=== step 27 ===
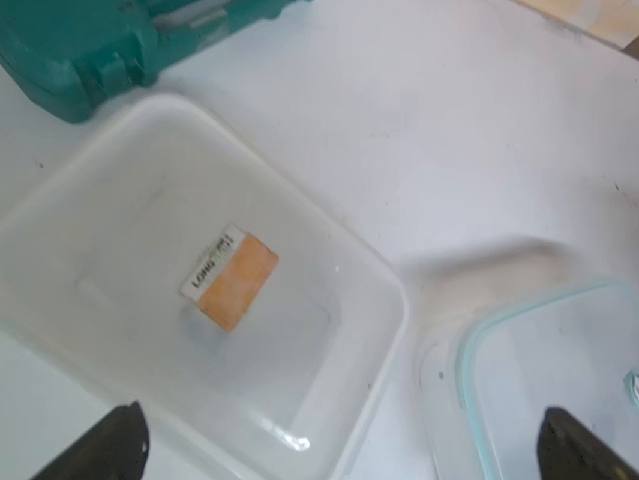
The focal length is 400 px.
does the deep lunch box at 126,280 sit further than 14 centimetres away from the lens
yes

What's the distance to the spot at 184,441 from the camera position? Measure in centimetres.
23.5 centimetres

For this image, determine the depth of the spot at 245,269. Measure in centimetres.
18.6 centimetres

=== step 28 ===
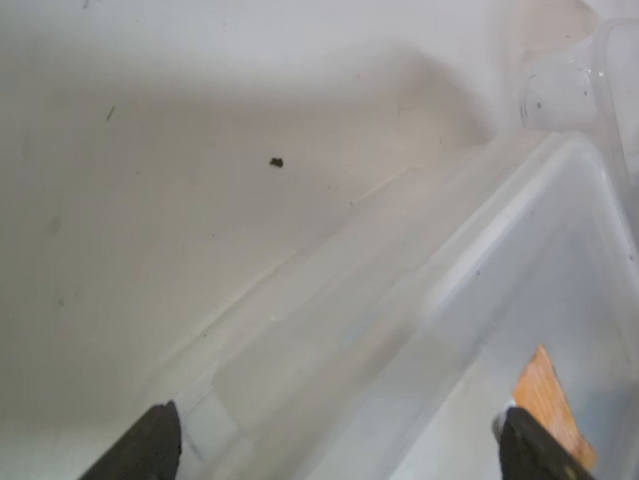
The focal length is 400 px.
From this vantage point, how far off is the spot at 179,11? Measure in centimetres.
14.0 centimetres

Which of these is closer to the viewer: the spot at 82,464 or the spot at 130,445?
the spot at 130,445

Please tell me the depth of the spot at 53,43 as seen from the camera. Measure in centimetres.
12.1 centimetres

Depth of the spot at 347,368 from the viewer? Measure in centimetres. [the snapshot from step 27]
27.8 centimetres

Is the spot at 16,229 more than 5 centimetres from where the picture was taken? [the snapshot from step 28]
yes

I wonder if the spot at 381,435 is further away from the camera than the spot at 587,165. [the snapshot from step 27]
no

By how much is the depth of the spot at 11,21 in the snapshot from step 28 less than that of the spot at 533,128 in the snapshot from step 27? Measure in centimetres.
29.7 centimetres

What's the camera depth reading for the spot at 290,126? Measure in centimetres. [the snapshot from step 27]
31.0 centimetres

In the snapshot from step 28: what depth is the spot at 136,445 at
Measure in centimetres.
8.4 centimetres

